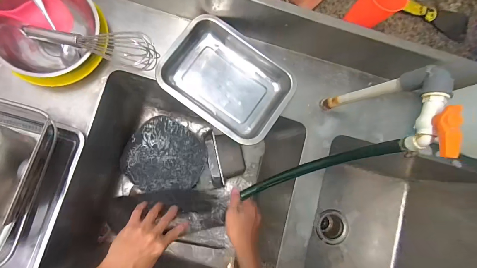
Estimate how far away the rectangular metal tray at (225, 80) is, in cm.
52.2
